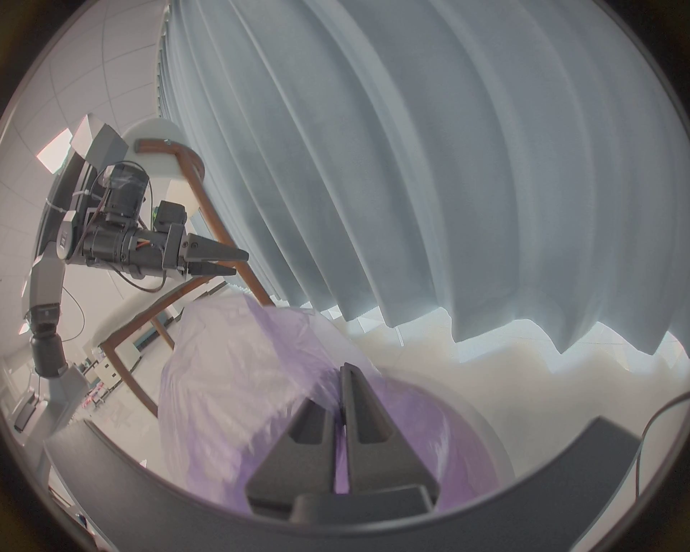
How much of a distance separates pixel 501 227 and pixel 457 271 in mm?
102

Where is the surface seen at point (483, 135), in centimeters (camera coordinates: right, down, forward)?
(19.3, -19.4, 18.2)

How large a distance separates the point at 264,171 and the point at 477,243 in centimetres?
61.3

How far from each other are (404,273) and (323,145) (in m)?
0.320

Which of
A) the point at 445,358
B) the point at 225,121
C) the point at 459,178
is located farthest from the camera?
the point at 225,121

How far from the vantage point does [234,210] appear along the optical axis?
717 mm

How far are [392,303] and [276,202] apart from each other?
0.480 meters

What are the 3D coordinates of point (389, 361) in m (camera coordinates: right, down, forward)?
(0.111, 0.211, 0.429)

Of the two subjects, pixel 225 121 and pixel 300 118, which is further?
pixel 225 121

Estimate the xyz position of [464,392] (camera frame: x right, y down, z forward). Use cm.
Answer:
(22.2, 21.6, 27.1)

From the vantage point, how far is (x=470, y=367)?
307 millimetres

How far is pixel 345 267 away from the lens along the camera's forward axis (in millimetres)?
548

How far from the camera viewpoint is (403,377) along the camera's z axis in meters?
0.351

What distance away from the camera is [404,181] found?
0.339 meters

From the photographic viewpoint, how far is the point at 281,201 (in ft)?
1.879

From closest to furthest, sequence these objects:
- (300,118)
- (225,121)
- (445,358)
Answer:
(300,118) < (445,358) < (225,121)

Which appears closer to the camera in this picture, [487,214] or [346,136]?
[487,214]

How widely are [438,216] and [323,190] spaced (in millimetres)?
325

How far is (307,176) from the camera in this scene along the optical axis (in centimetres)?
45.1

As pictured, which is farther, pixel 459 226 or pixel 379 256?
pixel 379 256

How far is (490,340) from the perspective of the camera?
32.7cm

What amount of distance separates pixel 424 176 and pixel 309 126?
0.243 m

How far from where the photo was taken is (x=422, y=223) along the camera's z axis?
0.371 m
